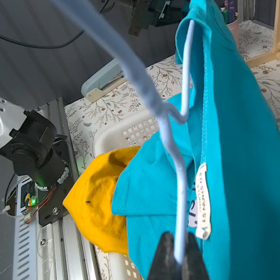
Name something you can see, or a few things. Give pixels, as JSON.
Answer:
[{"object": "close hanger", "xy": [76, 9]}]

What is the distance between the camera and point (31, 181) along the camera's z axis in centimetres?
55.7

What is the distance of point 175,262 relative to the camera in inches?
3.16

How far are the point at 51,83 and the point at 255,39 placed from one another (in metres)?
0.653

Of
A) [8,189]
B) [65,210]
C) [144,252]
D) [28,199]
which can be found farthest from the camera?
[8,189]

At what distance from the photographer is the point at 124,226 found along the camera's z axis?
0.999ft

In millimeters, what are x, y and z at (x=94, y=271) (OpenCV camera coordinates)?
(-65, 189, 396)

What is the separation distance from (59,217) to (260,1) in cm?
85.6

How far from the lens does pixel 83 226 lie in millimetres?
311

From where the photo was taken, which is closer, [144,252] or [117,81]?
[144,252]

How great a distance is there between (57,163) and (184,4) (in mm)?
389

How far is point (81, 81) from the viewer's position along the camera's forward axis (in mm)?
761

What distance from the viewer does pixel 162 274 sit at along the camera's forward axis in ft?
0.243

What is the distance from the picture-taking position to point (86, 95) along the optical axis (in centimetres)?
68.6

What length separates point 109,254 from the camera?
288 mm

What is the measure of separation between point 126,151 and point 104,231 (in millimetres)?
119

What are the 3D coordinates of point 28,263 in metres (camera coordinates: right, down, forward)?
(-0.180, 0.189, 0.445)

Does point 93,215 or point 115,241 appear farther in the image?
point 93,215
